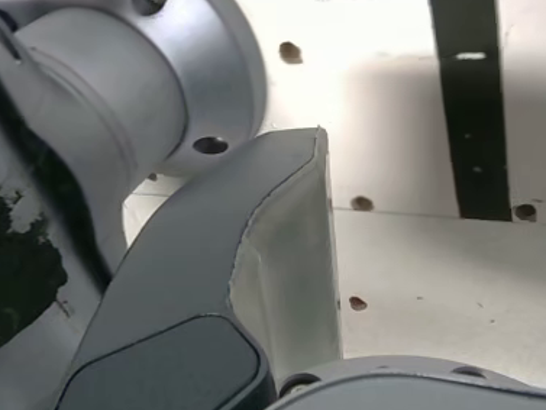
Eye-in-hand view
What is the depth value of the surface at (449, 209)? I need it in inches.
That's 8.4 inches.
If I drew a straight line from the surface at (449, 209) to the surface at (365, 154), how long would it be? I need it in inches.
Roughly 1.5 inches.
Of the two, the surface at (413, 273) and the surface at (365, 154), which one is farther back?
I'd go with the surface at (413, 273).
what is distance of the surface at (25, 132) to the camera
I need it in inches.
The surface at (25, 132) sits about 6.1 inches away.
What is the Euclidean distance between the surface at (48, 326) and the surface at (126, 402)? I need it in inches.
Best guess: 4.6 inches.
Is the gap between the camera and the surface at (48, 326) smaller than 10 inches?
yes
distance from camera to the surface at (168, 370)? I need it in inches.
2.8 inches from the camera.
